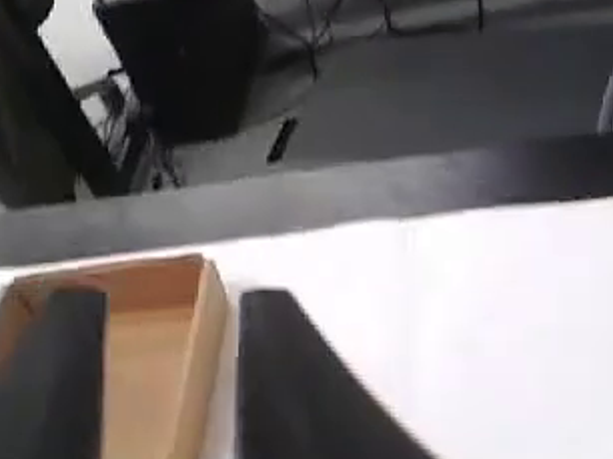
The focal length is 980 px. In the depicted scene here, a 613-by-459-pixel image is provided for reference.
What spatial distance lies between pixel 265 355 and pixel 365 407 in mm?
12

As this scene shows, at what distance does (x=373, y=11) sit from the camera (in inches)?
80.68

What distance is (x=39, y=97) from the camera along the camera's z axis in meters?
1.65

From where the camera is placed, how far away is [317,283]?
24.64 inches

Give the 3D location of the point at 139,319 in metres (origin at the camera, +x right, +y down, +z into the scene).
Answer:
(-0.107, 0.058, 0.637)

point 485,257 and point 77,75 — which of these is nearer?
point 485,257

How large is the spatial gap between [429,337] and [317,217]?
0.13 m

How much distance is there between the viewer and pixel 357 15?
205.7 cm

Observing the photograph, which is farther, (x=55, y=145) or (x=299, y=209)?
(x=55, y=145)

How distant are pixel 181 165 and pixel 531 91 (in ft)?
2.90

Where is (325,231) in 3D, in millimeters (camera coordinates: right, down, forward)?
(12, 1, 656)

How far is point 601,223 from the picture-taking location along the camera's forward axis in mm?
601

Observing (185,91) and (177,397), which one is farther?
(185,91)

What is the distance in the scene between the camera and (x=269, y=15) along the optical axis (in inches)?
85.02

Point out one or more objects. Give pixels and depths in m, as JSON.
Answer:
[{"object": "box", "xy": [145, 395], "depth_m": 0.596}]

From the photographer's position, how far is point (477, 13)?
6.333 feet

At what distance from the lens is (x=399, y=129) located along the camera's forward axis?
3.791 ft

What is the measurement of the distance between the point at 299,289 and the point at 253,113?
132.3 cm
